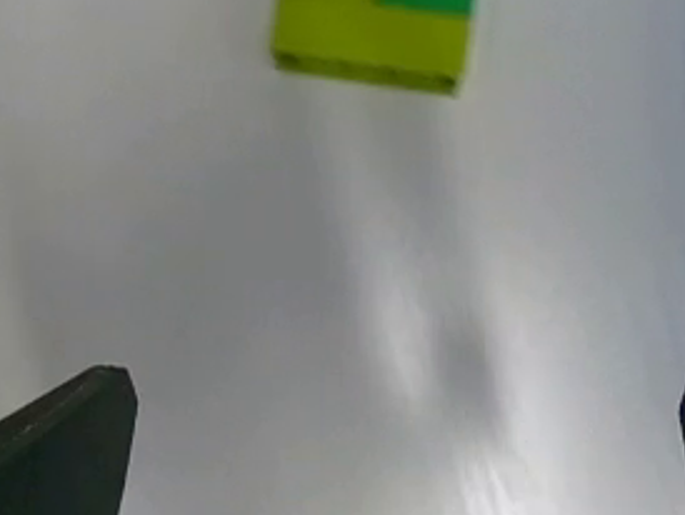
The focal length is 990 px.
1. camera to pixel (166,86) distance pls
About 34.3 cm
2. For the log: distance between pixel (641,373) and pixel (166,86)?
About 19.1 cm
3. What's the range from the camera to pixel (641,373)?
About 33.4 cm
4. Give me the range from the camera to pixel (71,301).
About 33.9 cm
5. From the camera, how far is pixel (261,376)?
About 33.6 cm
